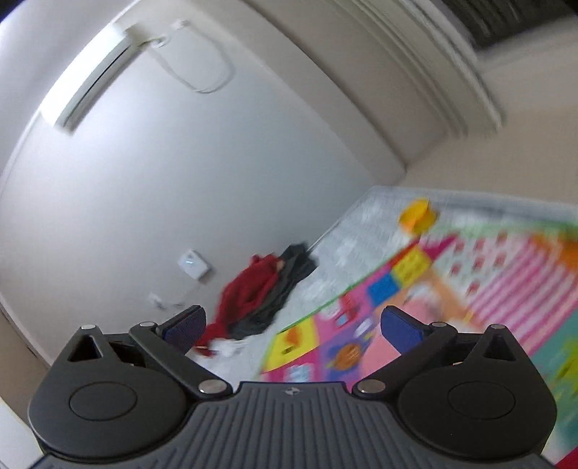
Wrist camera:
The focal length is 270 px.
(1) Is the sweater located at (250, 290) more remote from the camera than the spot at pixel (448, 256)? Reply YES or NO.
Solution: YES
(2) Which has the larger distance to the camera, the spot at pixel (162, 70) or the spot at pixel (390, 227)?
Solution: the spot at pixel (162, 70)
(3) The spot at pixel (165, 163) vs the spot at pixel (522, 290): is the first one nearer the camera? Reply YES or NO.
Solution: NO
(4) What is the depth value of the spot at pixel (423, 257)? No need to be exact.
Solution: 26in
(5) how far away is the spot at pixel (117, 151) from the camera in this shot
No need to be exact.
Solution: 53in
